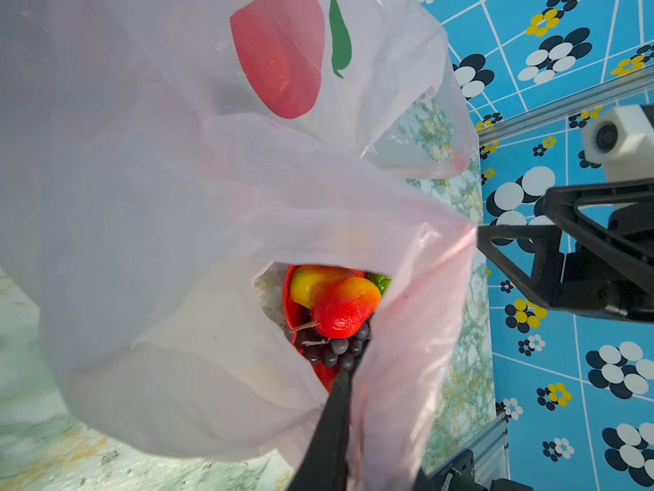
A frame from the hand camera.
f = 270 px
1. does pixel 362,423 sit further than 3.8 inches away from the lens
Nope
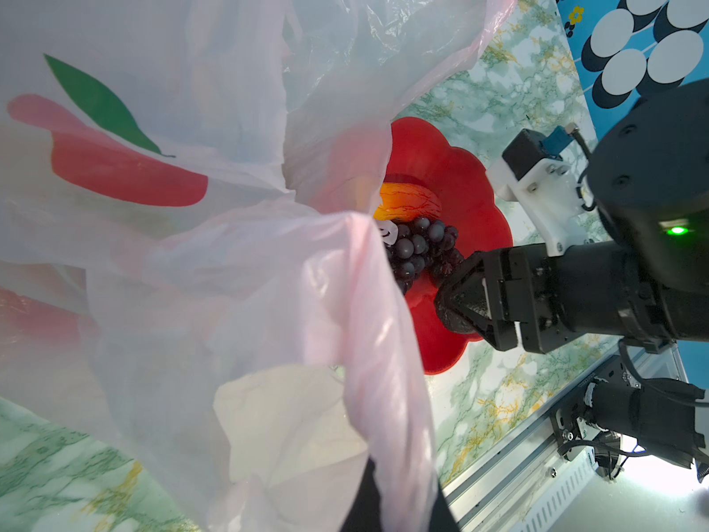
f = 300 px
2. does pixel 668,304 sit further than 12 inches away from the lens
Nope
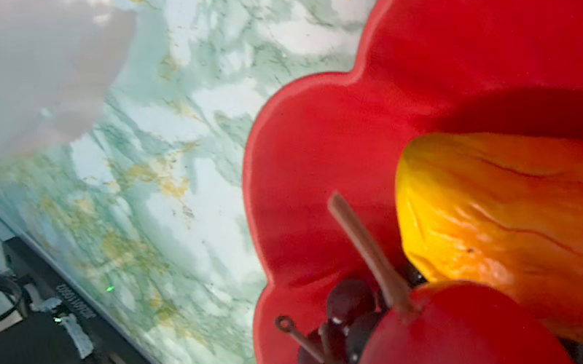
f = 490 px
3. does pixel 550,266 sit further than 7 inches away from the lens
Nope
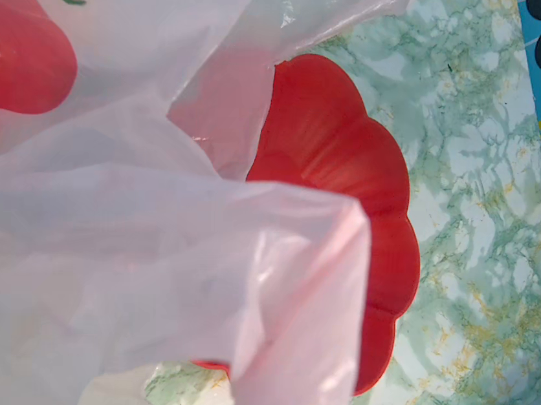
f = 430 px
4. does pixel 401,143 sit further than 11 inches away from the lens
Yep
